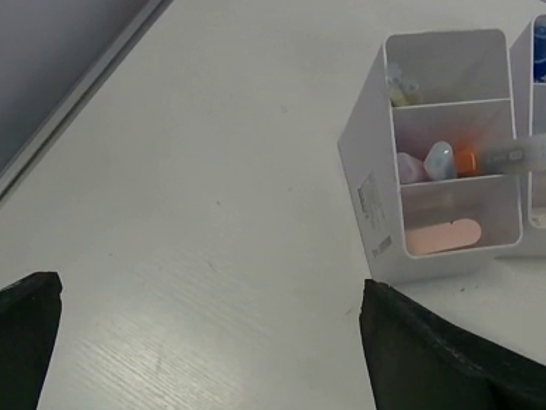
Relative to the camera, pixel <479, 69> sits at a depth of forty-three centimetres.
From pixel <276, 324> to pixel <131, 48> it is thirty centimetres.
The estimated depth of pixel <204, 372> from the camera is forty-one centimetres.
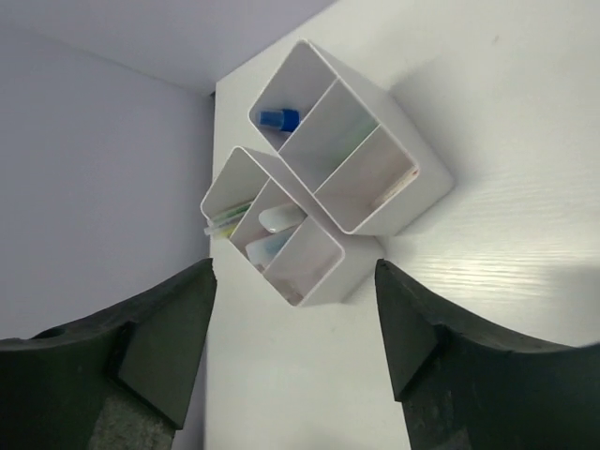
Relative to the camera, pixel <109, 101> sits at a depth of sixty-one centimetres.
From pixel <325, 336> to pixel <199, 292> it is thirty-four centimetres.
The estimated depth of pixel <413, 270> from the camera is thirty-seven centimetres.
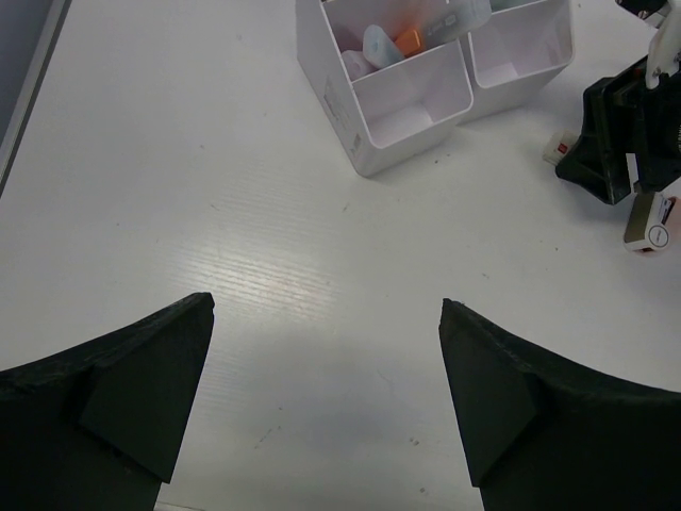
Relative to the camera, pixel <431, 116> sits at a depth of thirty-nine centimetres.
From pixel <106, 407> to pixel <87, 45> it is forty-one centimetres.
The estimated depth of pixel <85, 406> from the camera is eight centimetres.
